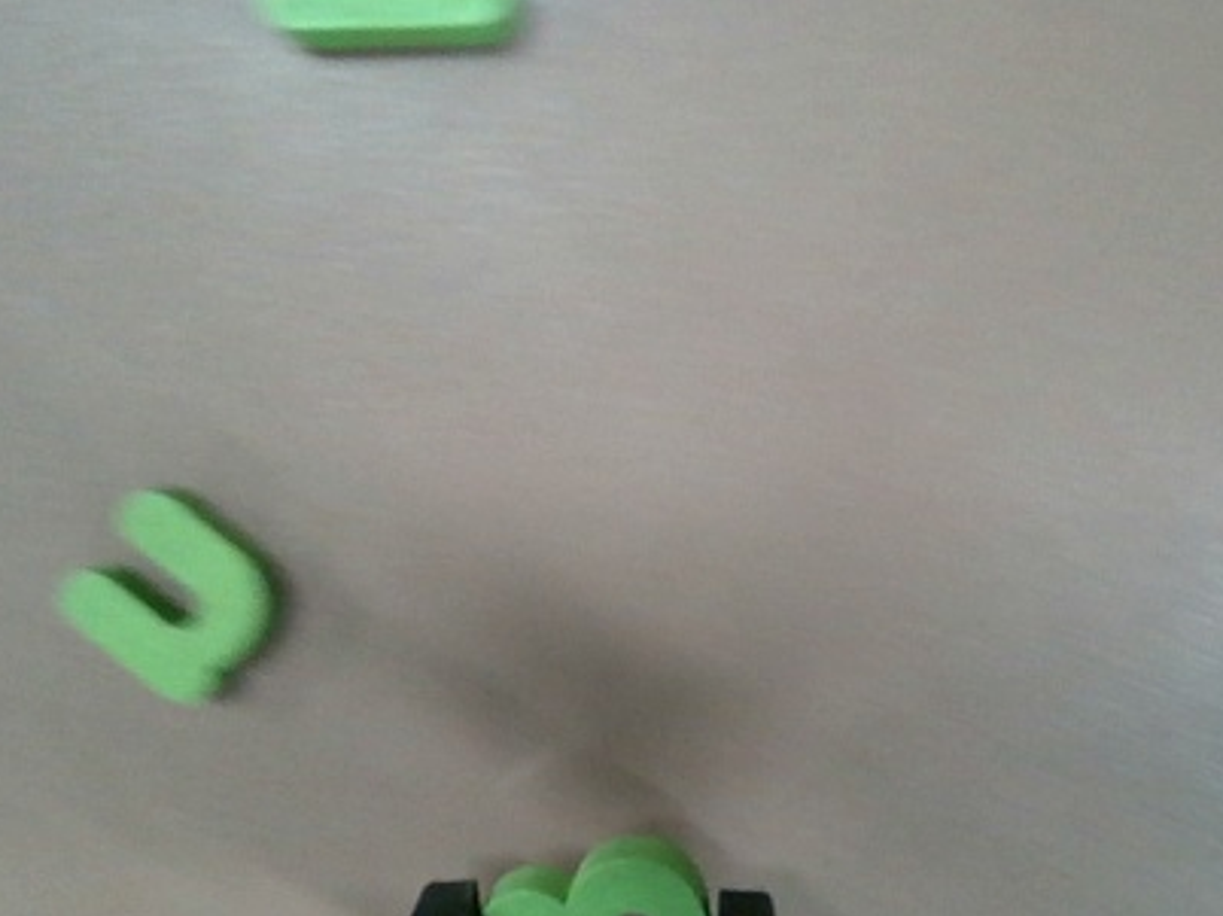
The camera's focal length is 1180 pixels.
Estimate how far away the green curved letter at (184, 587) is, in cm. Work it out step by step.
Actual size ≈ 2.4 cm
Endpoints: (123, 664), (229, 531)
Size in pixels = √((229 − 123)² + (664 − 531)²) = 170 px
Depth = focal length × actual size ÷ size in pixels = 1180 × 2.4 ÷ 170 = 16.7 cm
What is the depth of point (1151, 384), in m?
0.16
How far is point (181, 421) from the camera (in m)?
0.16
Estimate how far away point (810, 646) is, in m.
0.17
